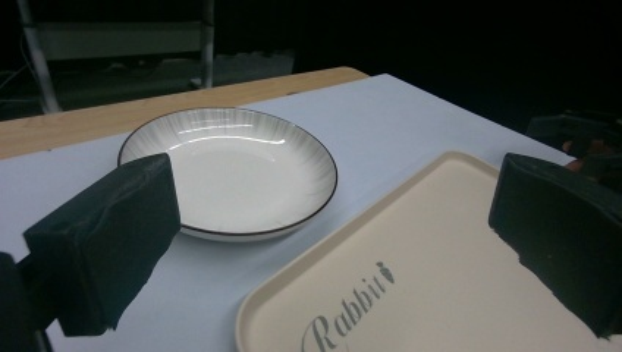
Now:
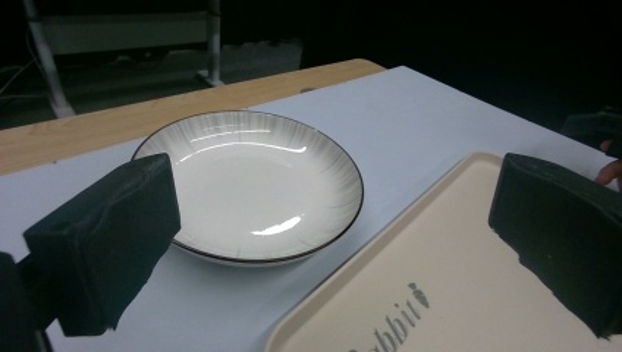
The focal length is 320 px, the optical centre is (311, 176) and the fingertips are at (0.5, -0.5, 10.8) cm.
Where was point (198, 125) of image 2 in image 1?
[186, 119]
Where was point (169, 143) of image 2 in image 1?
[158, 133]
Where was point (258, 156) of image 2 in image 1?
[243, 149]
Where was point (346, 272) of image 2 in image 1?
[318, 248]
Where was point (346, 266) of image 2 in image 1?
[318, 243]
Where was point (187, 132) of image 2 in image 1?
[175, 125]
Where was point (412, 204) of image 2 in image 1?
[384, 193]
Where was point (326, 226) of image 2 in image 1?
[301, 210]
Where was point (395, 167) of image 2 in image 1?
[371, 163]
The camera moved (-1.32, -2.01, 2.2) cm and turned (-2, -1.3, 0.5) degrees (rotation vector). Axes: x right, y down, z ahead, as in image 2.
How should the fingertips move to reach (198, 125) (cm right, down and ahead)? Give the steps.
In image 1: (186, 119)
Lens distortion: small
Corrected for the turn = (186, 119) rotated by (2, 1.3, -0.5) degrees = (193, 109)
Shift in y = 109 - 125 = -16 px
Pixels from centre = 109 - 176 = -67 px
Depth = (focal length · move down - pixels from centre · move ahead) / shift = (320 · (-2.01) - (-67) · 2.2) / (-16) = (-643.2 - (-147.4)) / (-16) = -495.8 / (-16) = 31.0 cm
Right of the camera = (x - centre x) · depth / focal length = (198 - 311) · 31.0 / 320 = -10.9 cm
Down from the camera = (y - centre y) · depth / focal length = (125 - 176) · 31.0 / 320 = -4.9 cm
From the fingertips = (right, down, depth) - fingertips = (-10.9, -4.9, 31.0) - (0.5, -0.5, 10.8) = (-11.4, -4.4, 20.2) cm
Between the fingers? no
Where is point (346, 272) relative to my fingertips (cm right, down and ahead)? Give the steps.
In image 1: (318, 248)
Lens distortion: small
Corrected for the turn = (318, 248) rotated by (2, 1.3, -0.5) degrees = (326, 236)
Shift in y = 236 - 272 = -36 px
Pixels from centre = 236 - 176 = 60 px
Depth = (focal length · move down - pixels from centre · move ahead) / shift = (320 · (-2.01) - 60 · 2.2) / (-36) = (-643.2 - 132) / (-36) = -775.2 / (-36) = 21.5 cm
Right of the camera = (x - centre x) · depth / focal length = (346 - 311) · 21.5 / 320 = 2.4 cm
Down from the camera = (y - centre y) · depth / focal length = (272 - 176) · 21.5 / 320 = 6.5 cm
From the fingertips = (right, down, depth) - fingertips = (2.4, 6.5, 21.5) - (0.5, -0.5, 10.8) = (1.9, 7.0, 10.7) cm
Between the fingers? no
